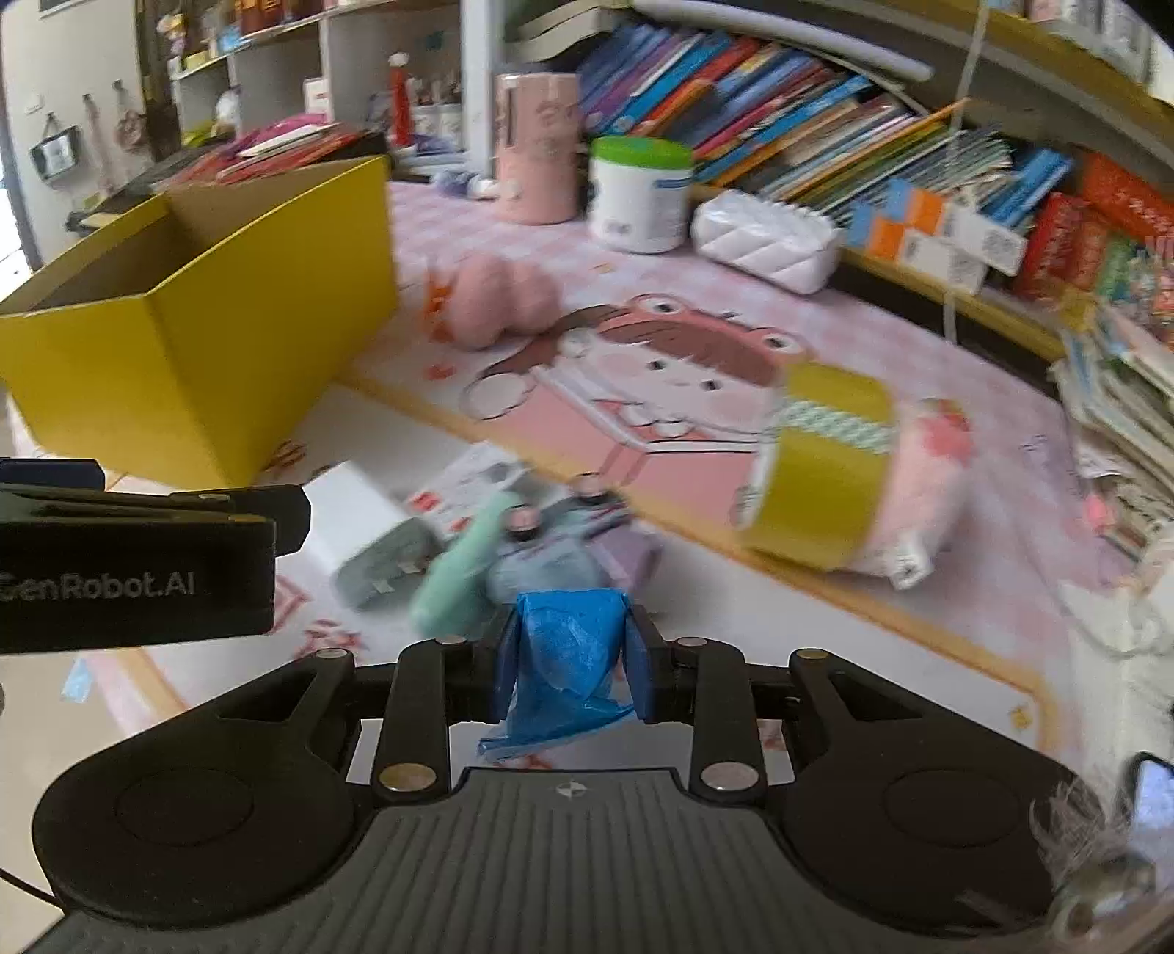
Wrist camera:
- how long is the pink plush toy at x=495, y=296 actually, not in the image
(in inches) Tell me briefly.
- Measured along its longest side, the pink plush toy at x=495, y=296 is about 3.1 in.
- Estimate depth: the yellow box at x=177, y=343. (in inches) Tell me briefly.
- Measured from the camera, the yellow box at x=177, y=343 is 7.1 in away.
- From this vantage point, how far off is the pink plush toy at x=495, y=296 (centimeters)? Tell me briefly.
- The distance from the camera to the pink plush toy at x=495, y=296 is 32.6 cm.
